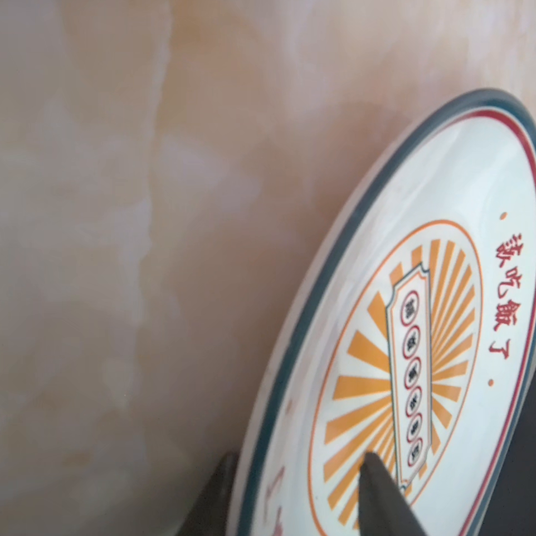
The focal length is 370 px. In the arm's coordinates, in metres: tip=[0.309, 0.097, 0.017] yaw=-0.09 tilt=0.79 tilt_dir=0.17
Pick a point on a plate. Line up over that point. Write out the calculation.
Plate: pixel (398, 364)
Spot straight below the gripper: (295, 467)
Offset right in the picture: about 0.050 m
Offset up in the picture: about 0.005 m
Picture right, in the arm's axes = (cos(yaw), sin(yaw)) = (cos(-0.09), sin(-0.09)) = (0.996, -0.090)
Picture up, in the arm's axes = (-sin(yaw), cos(yaw)) = (0.090, 0.996)
Move = offset right * picture right + offset up * picture up = 0.050 * (0.996, -0.090) + 0.005 * (0.090, 0.996) = (0.050, 0.000) m
New position = tip + move = (0.309, 0.097) + (0.050, 0.000) = (0.359, 0.097) m
Length of the move = sqrt(0.050^2 + 0.000^2) = 0.050 m
Lined up before moving (within 0.02 m)? 0.050 >= 0.02, so no
